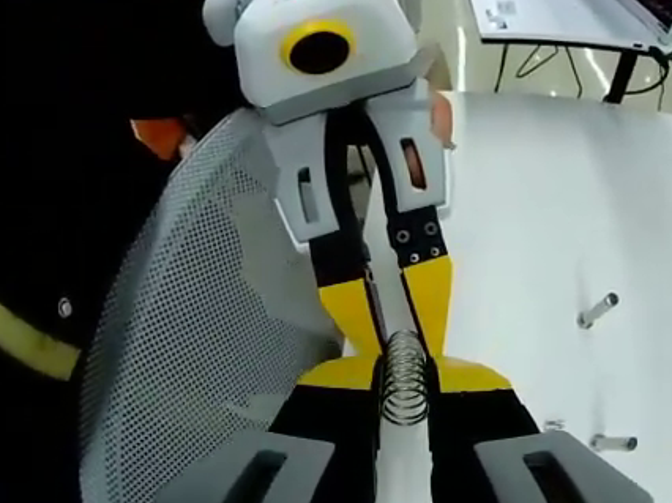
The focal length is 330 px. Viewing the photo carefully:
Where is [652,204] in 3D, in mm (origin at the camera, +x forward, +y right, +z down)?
(259, 366, -44)

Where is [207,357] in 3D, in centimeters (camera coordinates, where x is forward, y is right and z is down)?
(23.0, -9.8, 8.0)

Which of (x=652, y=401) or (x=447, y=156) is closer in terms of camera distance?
(x=447, y=156)

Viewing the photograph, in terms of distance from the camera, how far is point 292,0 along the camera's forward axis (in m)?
0.090

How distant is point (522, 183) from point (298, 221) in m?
0.287

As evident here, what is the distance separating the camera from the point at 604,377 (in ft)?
0.678

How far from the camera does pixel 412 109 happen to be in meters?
0.142

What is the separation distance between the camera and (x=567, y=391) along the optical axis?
0.215 metres

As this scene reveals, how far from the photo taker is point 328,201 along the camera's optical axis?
148 millimetres

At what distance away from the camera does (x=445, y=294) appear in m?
0.133

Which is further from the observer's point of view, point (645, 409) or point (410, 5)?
point (410, 5)

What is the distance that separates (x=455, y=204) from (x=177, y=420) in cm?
32.6

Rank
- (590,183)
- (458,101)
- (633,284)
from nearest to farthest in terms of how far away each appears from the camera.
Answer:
(633,284)
(590,183)
(458,101)

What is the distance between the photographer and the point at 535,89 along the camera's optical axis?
1445 mm

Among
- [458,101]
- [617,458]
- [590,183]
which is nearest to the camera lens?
[617,458]

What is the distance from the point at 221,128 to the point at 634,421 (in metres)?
0.423

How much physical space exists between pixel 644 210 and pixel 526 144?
17.4cm

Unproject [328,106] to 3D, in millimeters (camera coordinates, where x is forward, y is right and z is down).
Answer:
(145, -5, -67)

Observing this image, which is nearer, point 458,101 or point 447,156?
point 447,156

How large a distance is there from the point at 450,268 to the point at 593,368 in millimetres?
214

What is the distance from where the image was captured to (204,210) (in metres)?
0.229

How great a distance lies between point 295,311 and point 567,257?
0.869 ft

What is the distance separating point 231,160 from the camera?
23.9 cm
